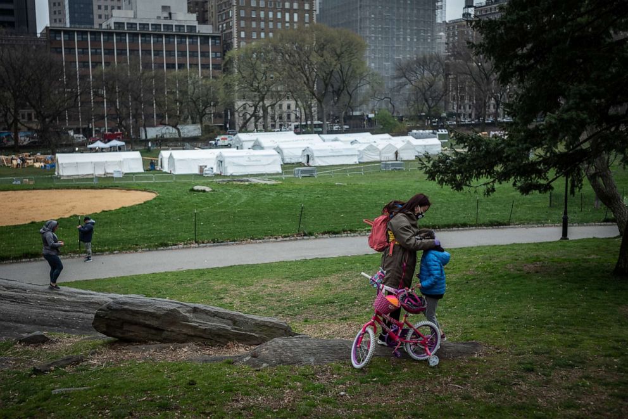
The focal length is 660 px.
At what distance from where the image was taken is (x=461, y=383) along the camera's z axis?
25.7 ft

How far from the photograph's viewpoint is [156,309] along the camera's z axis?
1062 centimetres

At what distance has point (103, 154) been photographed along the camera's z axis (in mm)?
54594

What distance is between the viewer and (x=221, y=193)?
37969 millimetres

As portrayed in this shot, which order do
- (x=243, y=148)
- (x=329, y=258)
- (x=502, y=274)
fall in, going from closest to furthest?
1. (x=502, y=274)
2. (x=329, y=258)
3. (x=243, y=148)

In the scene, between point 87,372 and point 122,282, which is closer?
point 87,372

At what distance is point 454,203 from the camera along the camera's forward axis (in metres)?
33.8

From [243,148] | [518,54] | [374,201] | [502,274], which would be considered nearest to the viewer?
[518,54]

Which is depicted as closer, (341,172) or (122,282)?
(122,282)

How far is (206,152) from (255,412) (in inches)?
1972

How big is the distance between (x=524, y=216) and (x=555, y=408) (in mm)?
24549

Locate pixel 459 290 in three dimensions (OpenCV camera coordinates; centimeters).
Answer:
(333, 186, 1501)

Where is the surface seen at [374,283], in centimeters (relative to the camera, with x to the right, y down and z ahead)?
(82, 101, 891)

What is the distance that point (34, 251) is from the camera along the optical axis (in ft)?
78.1

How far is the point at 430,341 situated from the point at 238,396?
265 centimetres

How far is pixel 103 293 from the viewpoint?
14234mm

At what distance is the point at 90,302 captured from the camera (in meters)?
13.6

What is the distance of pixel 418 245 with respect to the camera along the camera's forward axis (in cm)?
835

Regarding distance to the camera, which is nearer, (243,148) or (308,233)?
(308,233)

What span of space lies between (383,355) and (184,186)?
113ft

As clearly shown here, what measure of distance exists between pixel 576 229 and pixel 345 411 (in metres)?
23.0

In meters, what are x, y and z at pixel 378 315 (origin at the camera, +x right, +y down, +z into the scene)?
(0.84, 1.39, 8.59)

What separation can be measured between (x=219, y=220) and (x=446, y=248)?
10.9 m
